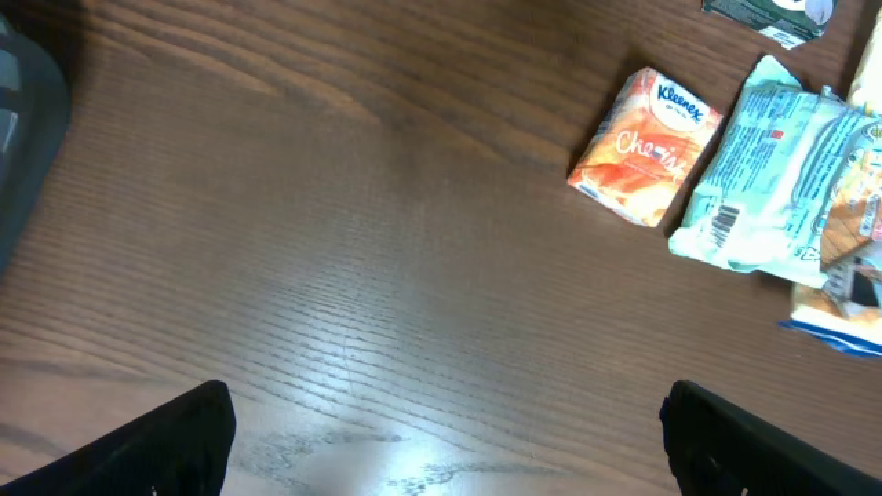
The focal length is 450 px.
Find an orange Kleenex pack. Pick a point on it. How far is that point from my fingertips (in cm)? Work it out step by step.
Where the fingertips would meet: at (440, 407), depth ≈ 9.5 cm
Orange Kleenex pack: at (659, 126), depth ≈ 23.9 cm
Forward = object depth − fingertip depth = 23.9 − 9.5 = 14.4 cm
Right of the fingertips ≈ 11.6 cm
Down from the fingertips ≈ -10.0 cm
Total distance = √(forward² + right² + down²) = √(14.4² + 11.6² + (-10.0)²) = 21.0 cm
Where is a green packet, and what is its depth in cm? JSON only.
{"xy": [761, 201], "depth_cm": 23.9}
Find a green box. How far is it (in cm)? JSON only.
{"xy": [791, 21], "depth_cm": 24.9}
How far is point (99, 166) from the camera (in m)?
0.256
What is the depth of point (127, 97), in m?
0.253
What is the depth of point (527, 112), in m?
0.266
